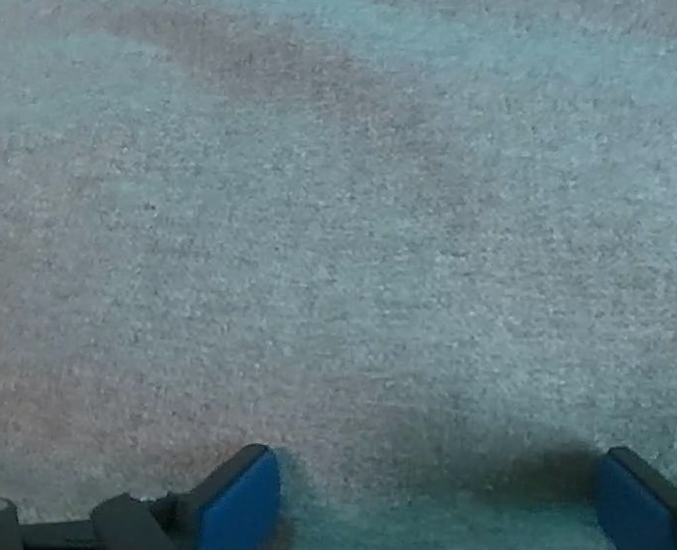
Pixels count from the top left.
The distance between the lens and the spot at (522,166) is 19 cm.
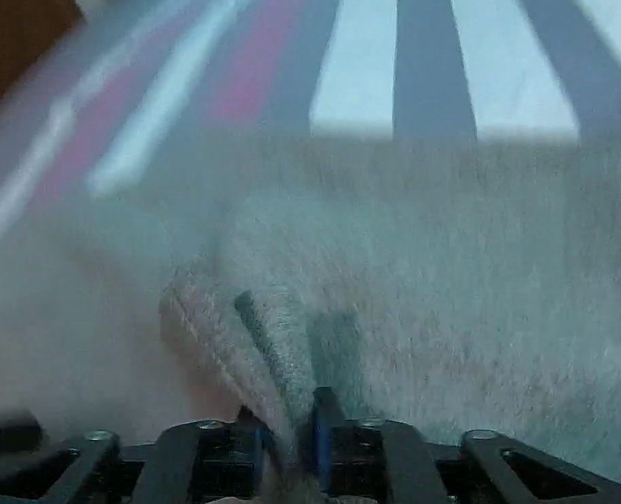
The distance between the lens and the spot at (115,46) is 71 cm.
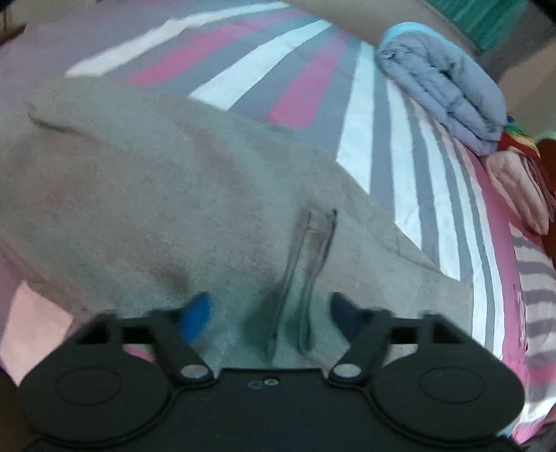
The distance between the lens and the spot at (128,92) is 22 cm.
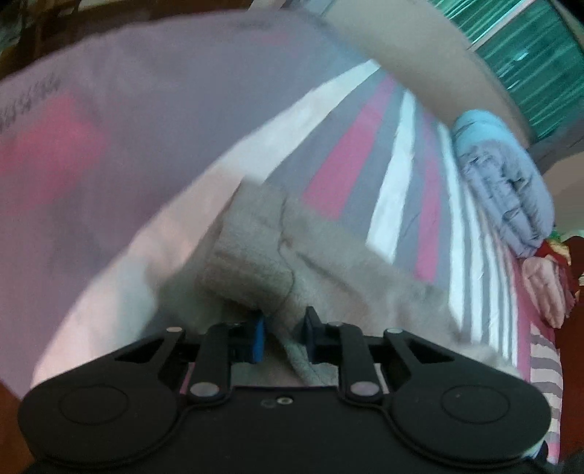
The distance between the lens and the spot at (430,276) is 41 cm.
